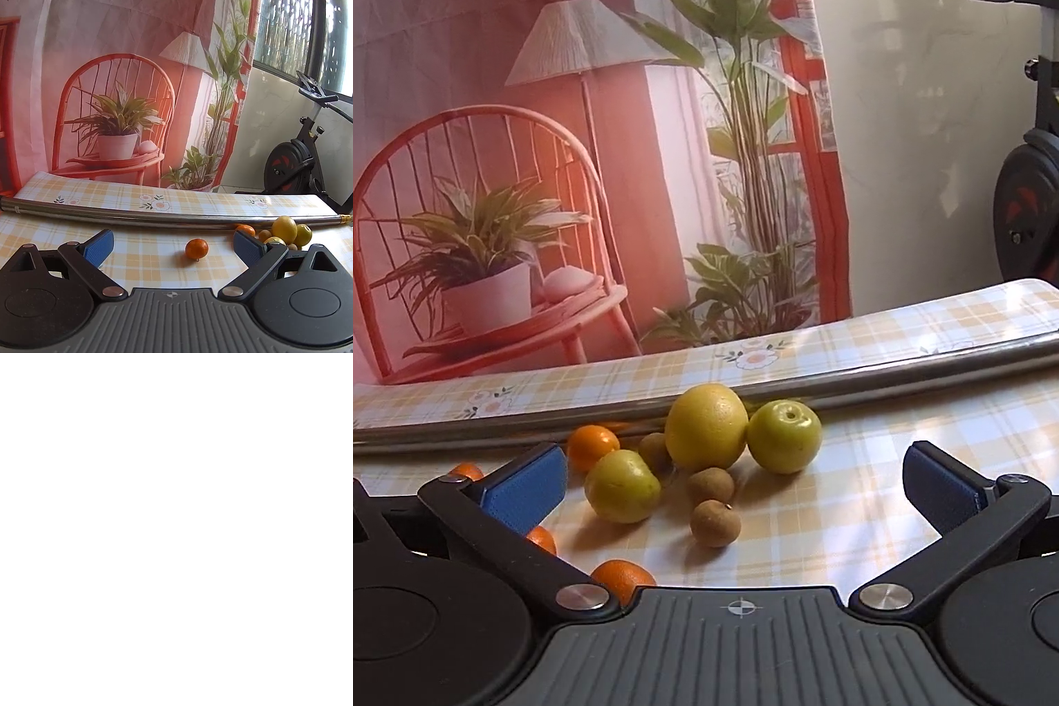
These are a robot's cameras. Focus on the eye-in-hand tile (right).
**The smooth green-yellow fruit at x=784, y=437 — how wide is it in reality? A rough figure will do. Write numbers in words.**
five centimetres

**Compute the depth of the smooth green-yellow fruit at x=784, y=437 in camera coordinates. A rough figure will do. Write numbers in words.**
thirty-one centimetres

